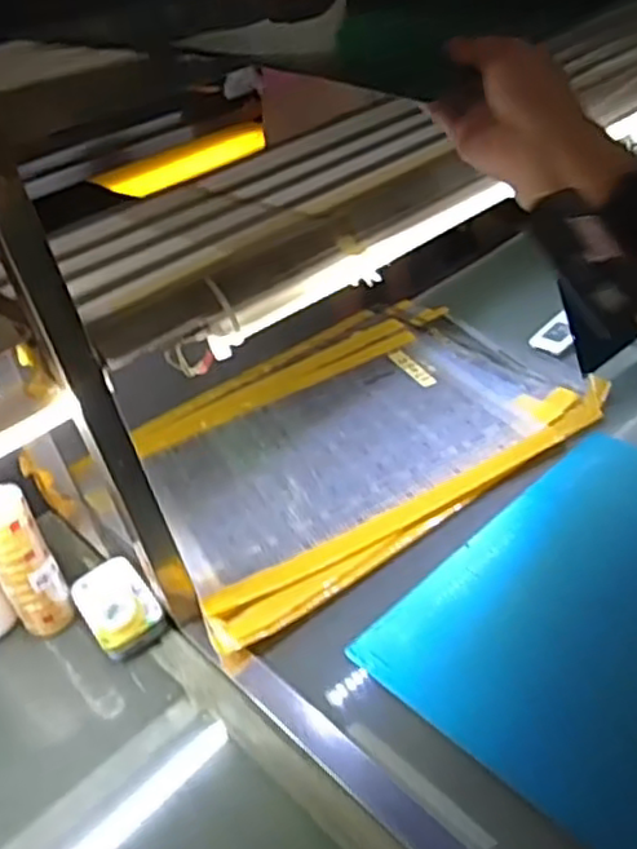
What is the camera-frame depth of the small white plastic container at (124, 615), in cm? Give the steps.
Opposite edges: (94, 567), (144, 648)
Real size across the line of sight: about 9.9 cm
Size in pixels = sqrt((144 - 94)^2 + (648 - 567)^2) = 95 px
Focal length: about 800 px
Distance = focal length * real size / size in pixels = 800 * 9.9 / 95 = 83.4 cm
